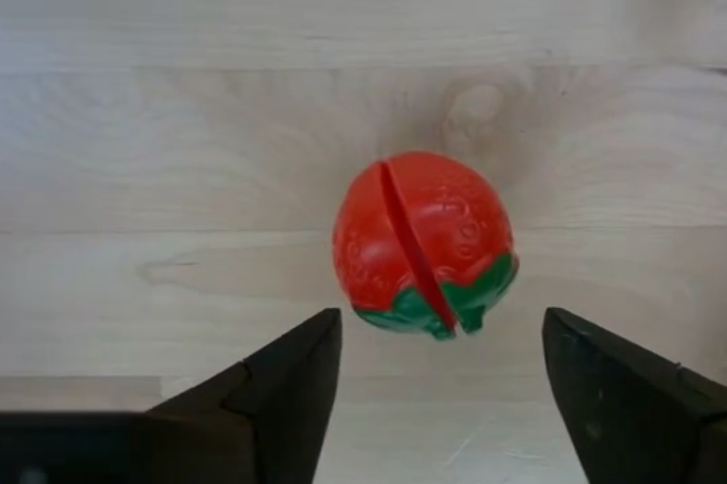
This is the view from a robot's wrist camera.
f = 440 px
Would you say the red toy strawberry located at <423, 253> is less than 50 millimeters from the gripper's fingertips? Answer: Yes
